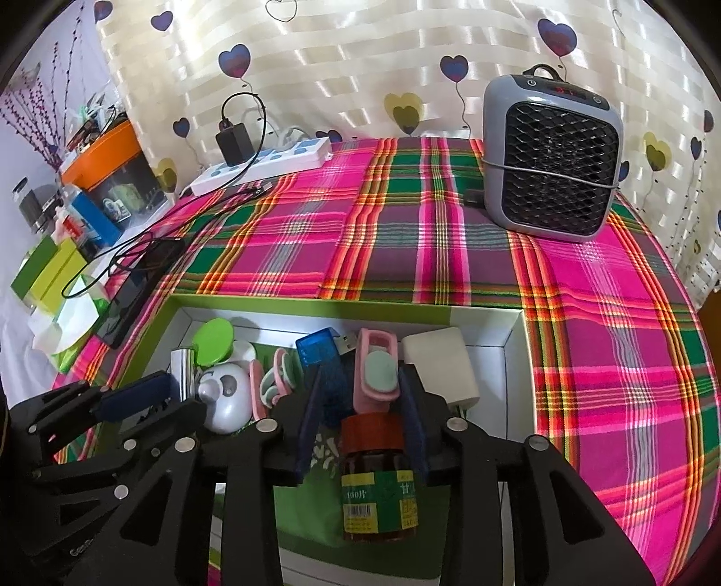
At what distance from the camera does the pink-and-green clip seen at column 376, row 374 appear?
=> ~11.9 centimetres
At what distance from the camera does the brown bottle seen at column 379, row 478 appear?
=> ~8.9 centimetres
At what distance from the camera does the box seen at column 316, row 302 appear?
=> ~14.8 centimetres
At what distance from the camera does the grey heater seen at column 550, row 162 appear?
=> ~14.2 centimetres
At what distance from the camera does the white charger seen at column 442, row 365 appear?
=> ~12.5 centimetres
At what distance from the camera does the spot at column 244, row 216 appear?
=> ~30.2 centimetres
